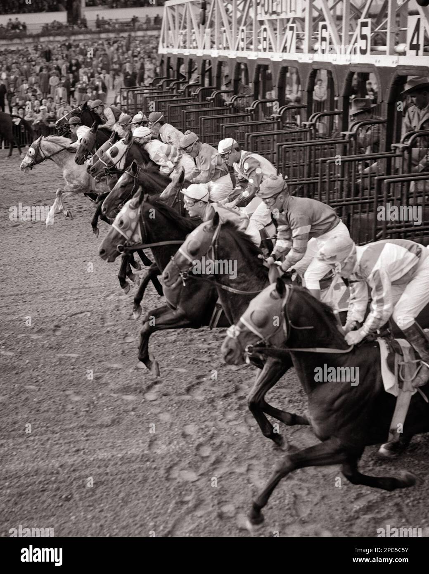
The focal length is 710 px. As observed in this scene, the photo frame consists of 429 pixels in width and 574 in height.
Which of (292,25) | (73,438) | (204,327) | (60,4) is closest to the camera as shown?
(73,438)

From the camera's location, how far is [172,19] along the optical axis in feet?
70.4

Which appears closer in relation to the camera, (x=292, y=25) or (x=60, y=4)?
(x=292, y=25)

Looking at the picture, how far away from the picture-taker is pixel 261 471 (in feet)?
14.9

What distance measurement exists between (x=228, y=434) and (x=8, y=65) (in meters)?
28.4

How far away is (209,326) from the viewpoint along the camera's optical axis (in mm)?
5992

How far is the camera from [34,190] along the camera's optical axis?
14867 mm

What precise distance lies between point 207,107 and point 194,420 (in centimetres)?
1161

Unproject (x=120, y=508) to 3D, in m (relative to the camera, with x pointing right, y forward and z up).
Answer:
(-0.55, 4.18, -1.30)

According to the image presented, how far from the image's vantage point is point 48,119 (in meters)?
19.7

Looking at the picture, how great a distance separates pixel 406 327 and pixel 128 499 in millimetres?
2027

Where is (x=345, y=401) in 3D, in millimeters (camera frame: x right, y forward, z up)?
(721, 3920, -632)

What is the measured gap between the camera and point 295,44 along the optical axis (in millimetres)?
11805

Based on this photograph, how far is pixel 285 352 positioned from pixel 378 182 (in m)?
2.60

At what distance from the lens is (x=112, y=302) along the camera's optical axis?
8.04m

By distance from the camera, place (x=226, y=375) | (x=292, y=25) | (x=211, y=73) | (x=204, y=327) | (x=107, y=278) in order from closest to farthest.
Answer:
(x=226, y=375) < (x=204, y=327) < (x=107, y=278) < (x=292, y=25) < (x=211, y=73)

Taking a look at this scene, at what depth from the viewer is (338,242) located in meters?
4.49

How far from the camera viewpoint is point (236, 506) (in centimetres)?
416

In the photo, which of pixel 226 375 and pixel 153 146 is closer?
pixel 226 375

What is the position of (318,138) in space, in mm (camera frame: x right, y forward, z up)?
(1505, 10242, 2144)

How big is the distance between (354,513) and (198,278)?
6.56 ft

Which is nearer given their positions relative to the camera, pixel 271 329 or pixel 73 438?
pixel 271 329

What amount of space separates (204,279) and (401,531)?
2192 millimetres
